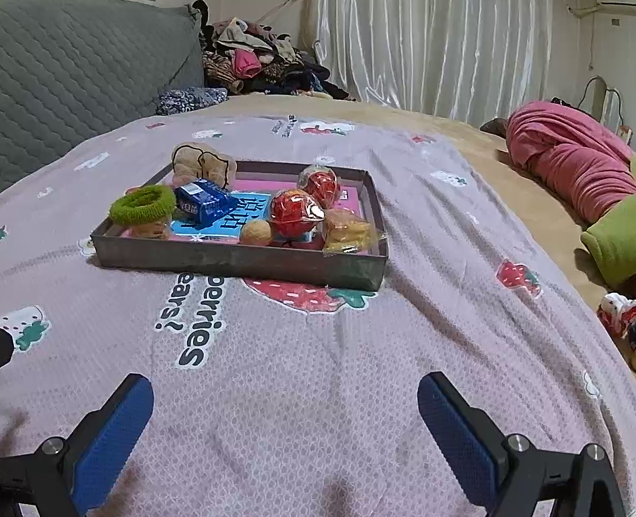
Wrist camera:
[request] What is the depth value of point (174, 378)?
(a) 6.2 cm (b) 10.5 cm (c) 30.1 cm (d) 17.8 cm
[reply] d
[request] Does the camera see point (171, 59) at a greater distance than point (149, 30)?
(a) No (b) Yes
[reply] b
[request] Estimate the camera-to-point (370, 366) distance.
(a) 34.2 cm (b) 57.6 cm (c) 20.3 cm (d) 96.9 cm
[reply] c
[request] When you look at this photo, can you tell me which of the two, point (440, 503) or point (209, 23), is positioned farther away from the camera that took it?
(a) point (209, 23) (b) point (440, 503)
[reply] a
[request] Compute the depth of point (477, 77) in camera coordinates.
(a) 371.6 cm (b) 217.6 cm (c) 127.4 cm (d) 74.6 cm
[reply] b
